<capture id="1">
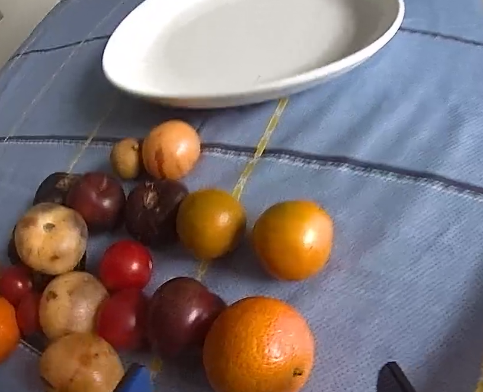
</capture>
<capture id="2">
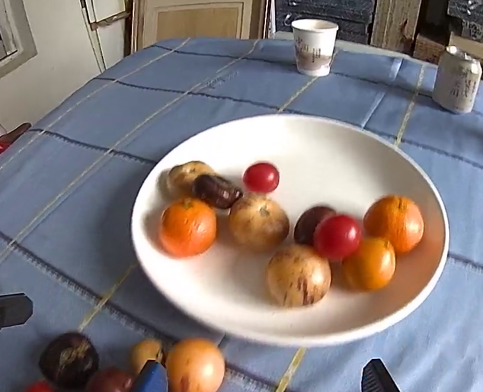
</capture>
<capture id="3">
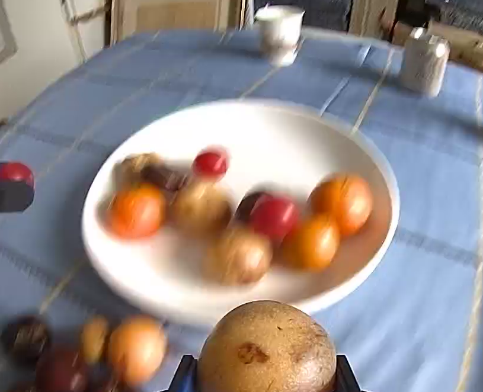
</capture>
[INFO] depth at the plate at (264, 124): 38.3 centimetres
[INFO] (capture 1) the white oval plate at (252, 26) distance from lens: 31.1 centimetres
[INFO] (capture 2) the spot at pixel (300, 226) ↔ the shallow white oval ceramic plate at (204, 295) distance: 8.6 centimetres
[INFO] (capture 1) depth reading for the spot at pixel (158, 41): 33.3 centimetres
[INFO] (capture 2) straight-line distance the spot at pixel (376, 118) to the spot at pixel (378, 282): 29.1 centimetres
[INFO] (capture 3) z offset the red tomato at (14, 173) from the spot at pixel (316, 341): 8.3 centimetres
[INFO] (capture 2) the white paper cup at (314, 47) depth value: 53.0 centimetres
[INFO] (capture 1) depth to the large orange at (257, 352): 12.5 centimetres
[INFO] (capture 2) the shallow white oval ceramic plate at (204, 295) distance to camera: 25.2 centimetres
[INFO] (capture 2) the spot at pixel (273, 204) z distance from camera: 28.2 centimetres
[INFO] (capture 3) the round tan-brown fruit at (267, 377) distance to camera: 8.9 centimetres
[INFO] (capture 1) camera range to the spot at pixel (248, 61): 28.1 centimetres
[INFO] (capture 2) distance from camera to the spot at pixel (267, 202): 28.2 centimetres
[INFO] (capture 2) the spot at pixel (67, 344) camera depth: 22.0 centimetres
